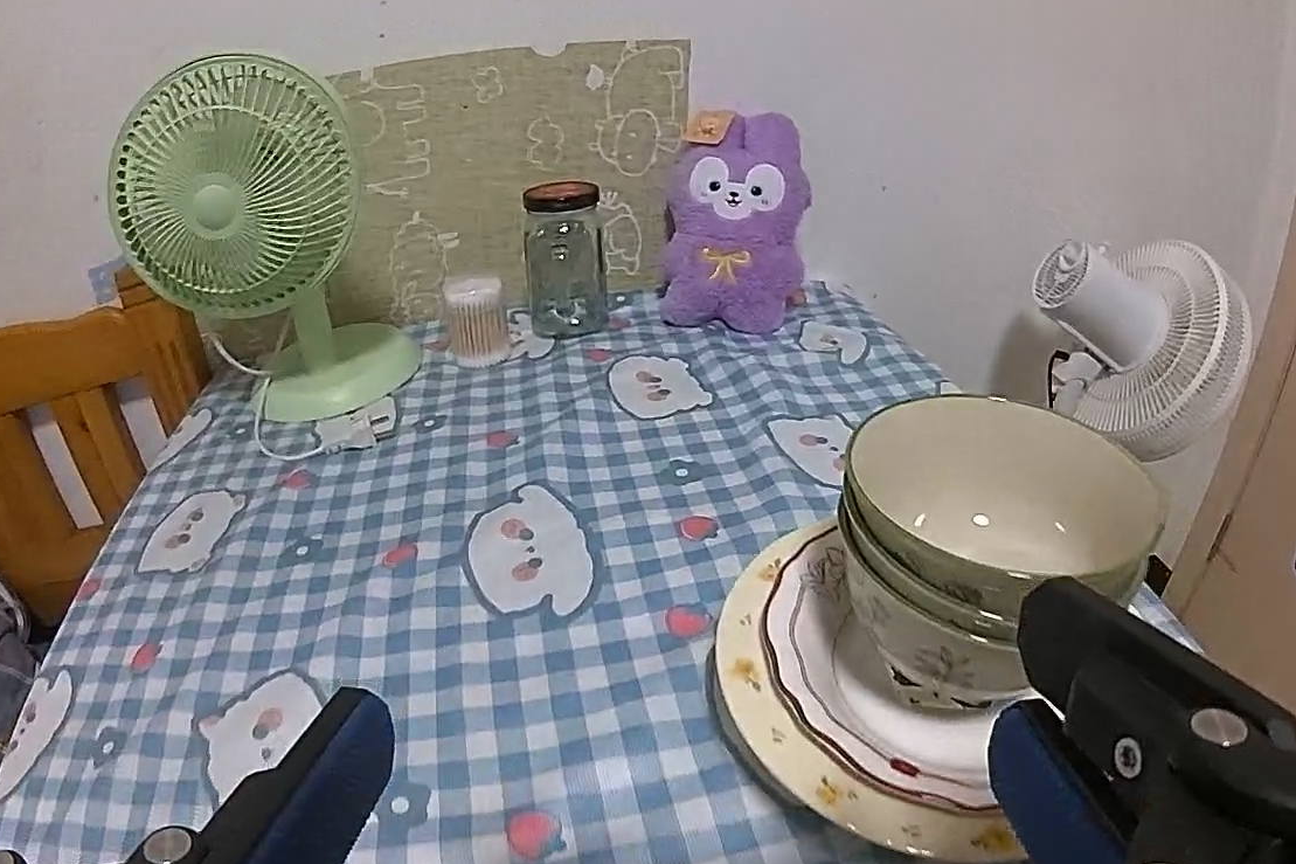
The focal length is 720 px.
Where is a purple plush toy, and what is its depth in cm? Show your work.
Pixel: (734, 197)
Edges: (671, 217), (797, 225)
Size in the image = sqrt((797 - 671)^2 + (225 - 217)^2) = 126 px
True size ≈ 12.2 cm
Depth = focal length * true size / size in the image = 720 * 12.2 / 126 = 69.7 cm
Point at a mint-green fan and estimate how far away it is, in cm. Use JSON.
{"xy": [234, 186], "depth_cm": 40.0}
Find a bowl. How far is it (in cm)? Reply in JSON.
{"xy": [986, 497], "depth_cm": 28.8}
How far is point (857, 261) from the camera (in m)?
0.800
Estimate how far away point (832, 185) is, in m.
0.741
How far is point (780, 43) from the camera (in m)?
0.638
